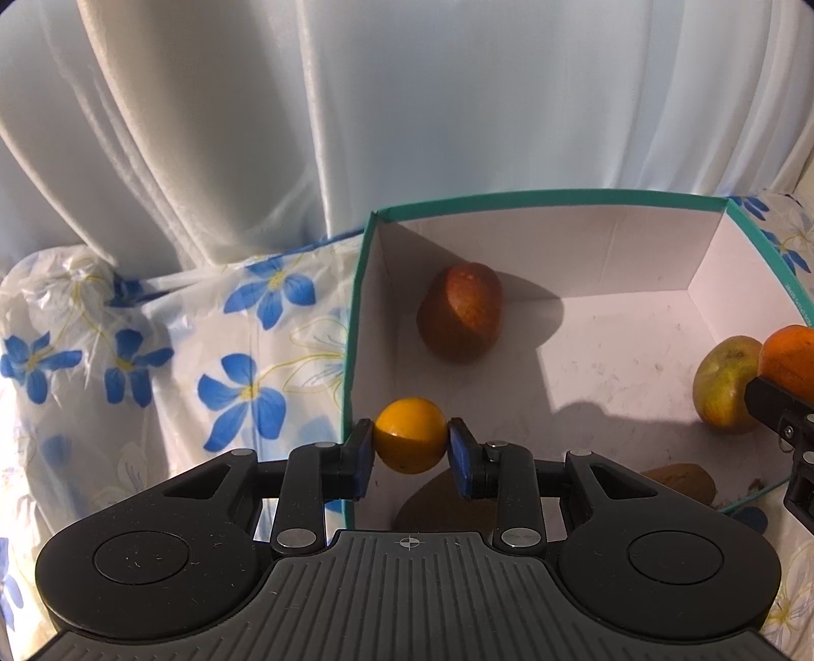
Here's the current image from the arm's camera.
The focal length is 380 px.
Q: In the image, does the yellow fruit @ (411, 434) appear up or down from the reddish-brown fruit @ (459, 318)?
A: down
Q: The flowered cloth @ (128, 382) stays put; if you carried the yellow fruit @ (411, 434) there, would you move it right or left across the image?
A: left
Q: To reach where the reddish-brown fruit @ (459, 318) sits, must the yellow fruit @ (411, 434) move closer to the camera or farther from the camera?
A: farther
